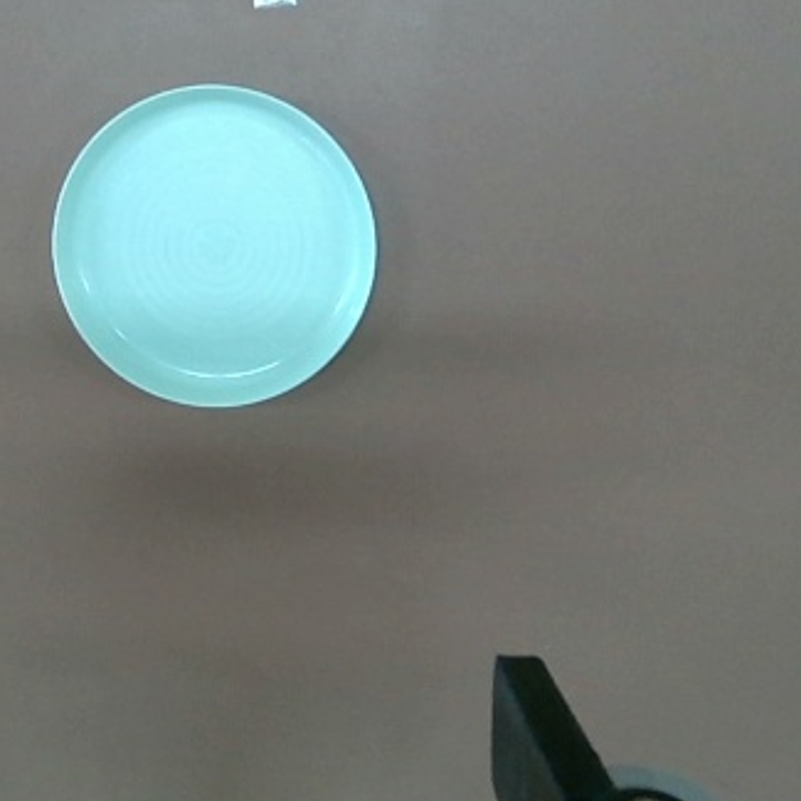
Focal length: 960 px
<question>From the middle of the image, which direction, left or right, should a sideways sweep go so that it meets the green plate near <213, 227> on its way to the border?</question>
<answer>Left</answer>
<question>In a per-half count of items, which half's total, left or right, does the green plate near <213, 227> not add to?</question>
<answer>Right</answer>
